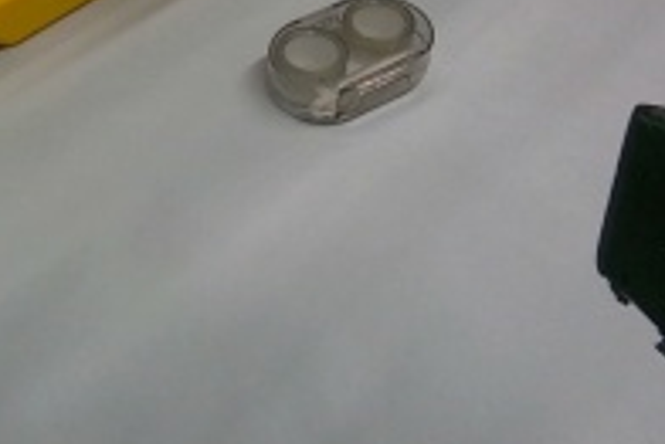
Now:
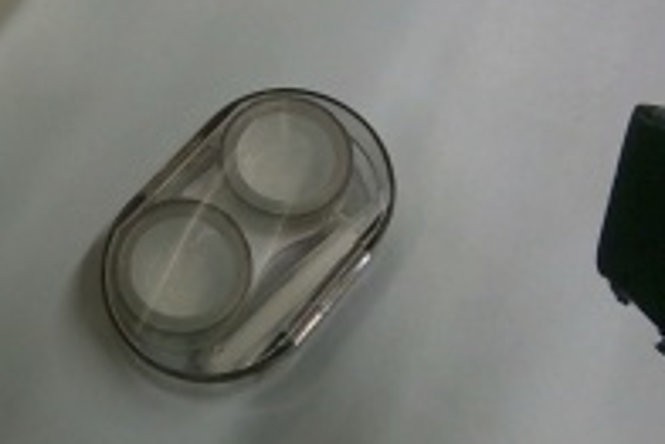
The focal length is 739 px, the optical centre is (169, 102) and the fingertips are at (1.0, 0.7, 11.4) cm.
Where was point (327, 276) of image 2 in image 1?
[384, 72]
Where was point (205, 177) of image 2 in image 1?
[333, 22]
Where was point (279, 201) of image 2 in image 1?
[368, 37]
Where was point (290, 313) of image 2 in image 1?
[358, 79]
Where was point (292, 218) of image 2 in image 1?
[373, 44]
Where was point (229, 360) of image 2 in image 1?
[325, 101]
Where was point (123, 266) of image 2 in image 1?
[282, 46]
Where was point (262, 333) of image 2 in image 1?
[344, 84]
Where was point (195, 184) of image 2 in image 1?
[327, 23]
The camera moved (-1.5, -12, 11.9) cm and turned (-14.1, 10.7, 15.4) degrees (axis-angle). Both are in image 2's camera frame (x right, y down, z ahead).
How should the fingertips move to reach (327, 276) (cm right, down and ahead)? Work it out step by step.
In image 1: (384, 72)
Lens distortion: small
With the camera's turn undone = (384, 72) rotated by (14.1, -10.7, -15.4) degrees = (208, -149)
Disparity in y = -149 − 276 = -425 px
Pixels from centre = -149 − 102 = -251 px
Depth = (focal length × move down − pixels from centre × move ahead) ÷ disparity = (739 × (-12) − (-251) × 11.9) ÷ (-425) = (-8868 − (-2986.9)) ÷ (-425) = -5881.1 ÷ (-425) = 13.8 cm
Right of the camera = (x − centre x) × depth ÷ focal length = (327 − 169) × 13.8 ÷ 739 = 3.0 cm
Down from the camera = (y − centre y) × depth ÷ focal length = (276 − 102) × 13.8 ÷ 739 = 3.2 cm
From the fingertips = (right, down, depth) − fingertips = (3.0, 3.2, 13.8) − (1.0, 0.7, 11.4) = (2.0, 2.5, 2.4) cm
Would the fingertips close on that exact spot? no
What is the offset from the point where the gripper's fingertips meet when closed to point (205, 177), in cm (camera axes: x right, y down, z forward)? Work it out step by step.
In image 1: (333, 22)
Lens distortion: small
With the camera's turn undone = (333, 22) rotated by (14.1, -10.7, -15.4) degrees = (146, -190)
Disparity in y = -190 − 177 = -367 px
Pixels from centre = -190 − 102 = -292 px
Depth = (focal length × move down − pixels from centre × move ahead) ÷ disparity = (739 × (-12) − (-292) × 11.9) ÷ (-367) = (-8868 − (-3474.8)) ÷ (-367) = -5393.2 ÷ (-367) = 14.7 cm
Right of the camera = (x − centre x) × depth ÷ focal length = (205 − 169) × 14.7 ÷ 739 = 0.7 cm
Down from the camera = (y − centre y) × depth ÷ focal length = (177 − 102) × 14.7 ÷ 739 = 1.5 cm
From the fingertips = (right, down, depth) − fingertips = (0.7, 1.5, 14.7) − (1.0, 0.7, 11.4) = (-0.3, 0.8, 3.3) cm
Would the fingertips close on that exact spot? no
